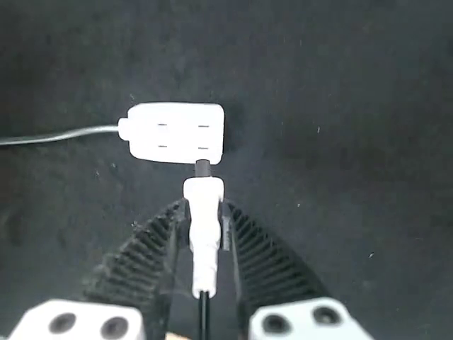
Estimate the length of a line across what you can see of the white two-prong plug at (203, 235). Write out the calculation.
Physical span ≈ 4.2 cm
Endpoints: (203, 177), (203, 291)
Span in the image = 291 - 177 = 114 px
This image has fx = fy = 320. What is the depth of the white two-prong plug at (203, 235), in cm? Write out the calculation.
Distance from the camera = focal length * physical span / span in the image = 320 * 4.2 / 114 = 11.8 cm
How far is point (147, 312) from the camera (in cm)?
7.9
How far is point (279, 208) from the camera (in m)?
0.204
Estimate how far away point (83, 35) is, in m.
0.174
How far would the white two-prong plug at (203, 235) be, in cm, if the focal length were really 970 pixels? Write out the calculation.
Distance from the camera = focal length * physical span / span in the image = 970 * 4.2 / 114 = 35.7 cm
